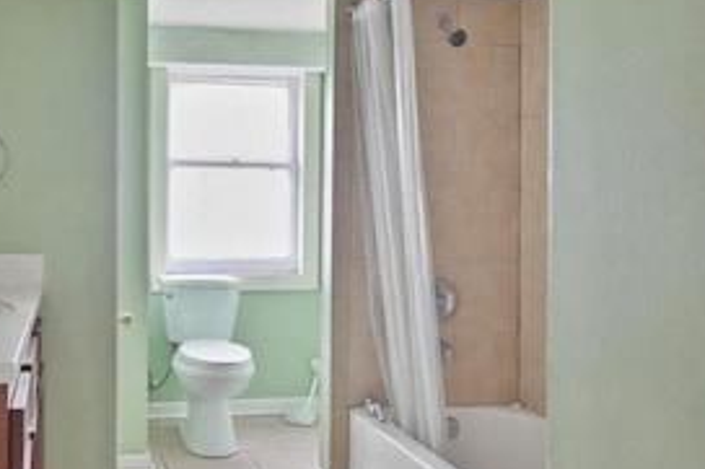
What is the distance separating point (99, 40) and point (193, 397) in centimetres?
200

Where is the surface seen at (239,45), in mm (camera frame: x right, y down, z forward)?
(-641, -1062, 4106)

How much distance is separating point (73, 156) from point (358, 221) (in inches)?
52.2

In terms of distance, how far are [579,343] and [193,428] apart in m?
2.44

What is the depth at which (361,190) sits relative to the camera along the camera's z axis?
320 centimetres

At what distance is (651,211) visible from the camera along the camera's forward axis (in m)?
1.53

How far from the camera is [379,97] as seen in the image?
2977 millimetres

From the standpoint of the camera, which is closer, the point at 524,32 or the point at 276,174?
the point at 524,32

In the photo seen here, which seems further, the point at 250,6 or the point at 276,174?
the point at 276,174

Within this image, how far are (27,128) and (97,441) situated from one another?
1044mm

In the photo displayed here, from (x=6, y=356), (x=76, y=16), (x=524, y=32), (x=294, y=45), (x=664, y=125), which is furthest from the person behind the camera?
(x=294, y=45)

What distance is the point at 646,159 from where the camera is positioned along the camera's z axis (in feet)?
5.06

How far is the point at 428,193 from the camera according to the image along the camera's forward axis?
3.36 m

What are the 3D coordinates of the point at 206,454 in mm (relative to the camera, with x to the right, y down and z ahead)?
(-737, 1076, 3698)

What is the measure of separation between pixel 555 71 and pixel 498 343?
76.3 inches

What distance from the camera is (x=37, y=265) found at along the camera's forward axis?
7.49 ft

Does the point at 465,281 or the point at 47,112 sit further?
the point at 465,281

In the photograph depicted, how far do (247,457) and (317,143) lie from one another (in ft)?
5.92

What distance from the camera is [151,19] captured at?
3781 mm

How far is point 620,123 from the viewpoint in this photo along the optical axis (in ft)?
5.27

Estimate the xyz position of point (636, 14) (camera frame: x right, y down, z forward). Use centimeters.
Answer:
(53, -43, 155)

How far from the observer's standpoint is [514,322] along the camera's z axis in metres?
3.57

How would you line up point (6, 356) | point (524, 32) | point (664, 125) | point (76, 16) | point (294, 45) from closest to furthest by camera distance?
1. point (6, 356)
2. point (664, 125)
3. point (76, 16)
4. point (524, 32)
5. point (294, 45)
